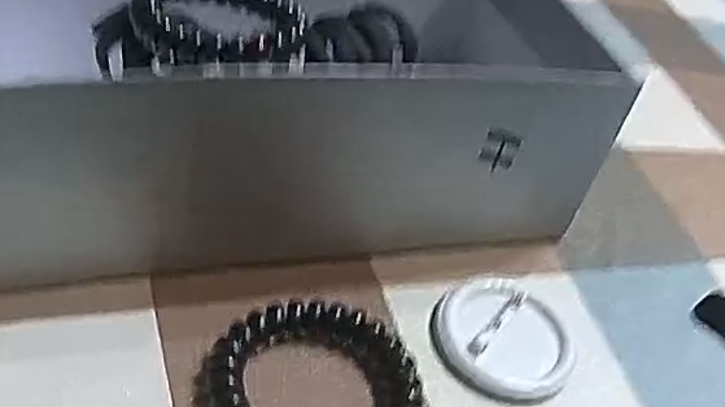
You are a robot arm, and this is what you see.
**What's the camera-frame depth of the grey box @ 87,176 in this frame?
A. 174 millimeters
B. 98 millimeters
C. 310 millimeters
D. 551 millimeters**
A

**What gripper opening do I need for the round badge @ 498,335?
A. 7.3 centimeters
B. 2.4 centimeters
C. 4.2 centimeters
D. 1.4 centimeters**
C

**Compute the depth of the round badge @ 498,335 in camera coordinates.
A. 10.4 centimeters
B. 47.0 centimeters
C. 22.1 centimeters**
C

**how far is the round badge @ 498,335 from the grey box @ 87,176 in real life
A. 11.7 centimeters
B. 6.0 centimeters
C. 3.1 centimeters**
A

